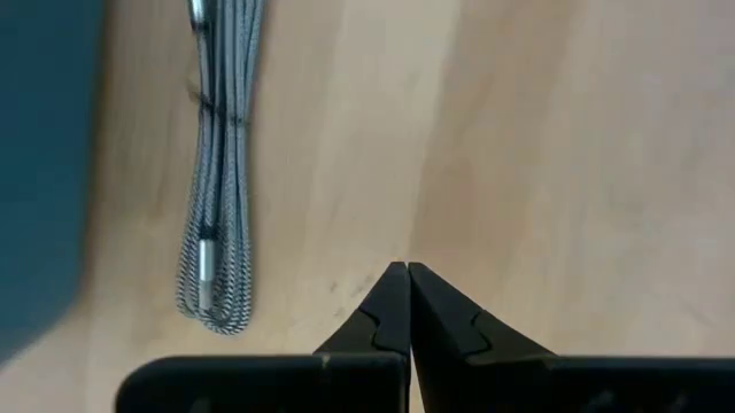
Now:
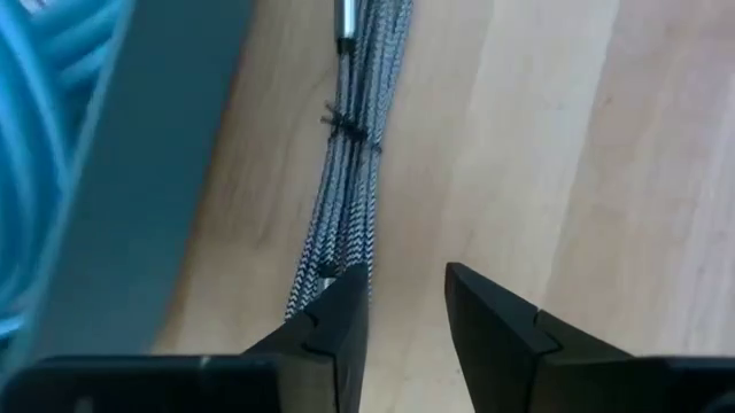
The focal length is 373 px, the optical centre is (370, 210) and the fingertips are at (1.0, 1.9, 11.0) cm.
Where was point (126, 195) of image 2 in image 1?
out of view
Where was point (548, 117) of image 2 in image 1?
[402, 88]
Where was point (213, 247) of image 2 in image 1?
[113, 217]
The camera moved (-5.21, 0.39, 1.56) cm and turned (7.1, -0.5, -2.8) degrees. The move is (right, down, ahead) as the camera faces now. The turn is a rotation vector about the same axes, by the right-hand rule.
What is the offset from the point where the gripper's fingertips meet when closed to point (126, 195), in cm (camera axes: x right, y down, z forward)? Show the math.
In image 1: out of view, so can't triangulate
Depth by eye: about 9.8 cm
Right of the camera = (x - centre x) * depth / focal length = (126 - 370) * 9.8 / 373 = -6.4 cm
Down from the camera = (y - centre y) * depth / focal length = (195 - 210) * 9.8 / 373 = -0.4 cm
Offset = (right, down, depth) - fingertips = (-6.4, -0.4, 9.8) - (1.0, 1.9, 11.0) = (-7.4, -2.3, -1.2) cm
If I closed now, would that point be between the fingertips? no
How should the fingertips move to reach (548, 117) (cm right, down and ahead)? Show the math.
In image 1: (402, 88)
Lens distortion: small
Without the rotation = (402, 88) rotated by (-7.1, 0.5, 2.8) degrees = (409, 139)
Parallax in x = 409 - 548 = -139 px
Pixels from centre = 409 - 370 = 39 px
Depth = (focal length * move right - pixels from centre * move ahead) / parallax = (373 * (-5.21) - 39 * 1.56) / (-139) = (-1943.33 - 60.84) / (-139) = -2004.17 / (-139) = 14.4 cm
Right of the camera = (x - centre x) * depth / focal length = (548 - 370) * 14.4 / 373 = 6.9 cm
Down from the camera = (y - centre y) * depth / focal length = (117 - 210) * 14.4 / 373 = -3.6 cm
Offset = (right, down, depth) - fingertips = (6.9, -3.6, 14.4) - (1.0, 1.9, 11.0) = (5.9, -5.5, 3.4) cm
If I closed now, would that point be between the fingertips? no
